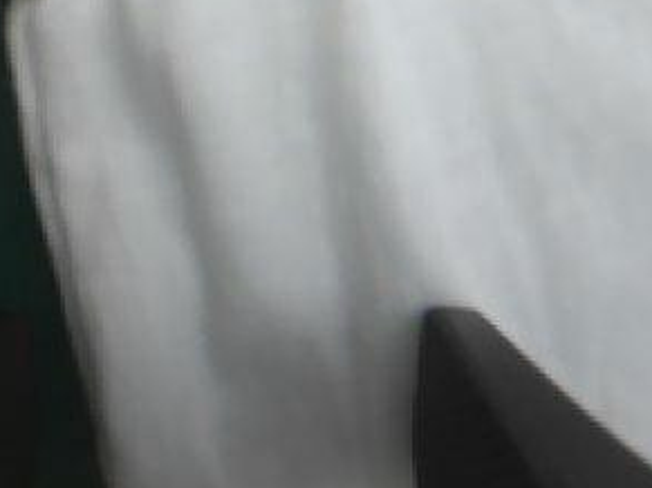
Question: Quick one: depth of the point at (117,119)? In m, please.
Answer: About 0.120 m

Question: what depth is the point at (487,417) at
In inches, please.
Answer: About 3.9 in

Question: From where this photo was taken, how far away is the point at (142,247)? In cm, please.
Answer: About 12.4 cm

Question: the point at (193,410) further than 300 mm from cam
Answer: No

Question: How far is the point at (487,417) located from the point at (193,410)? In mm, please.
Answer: About 44 mm

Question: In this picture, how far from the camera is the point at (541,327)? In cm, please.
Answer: About 13.7 cm

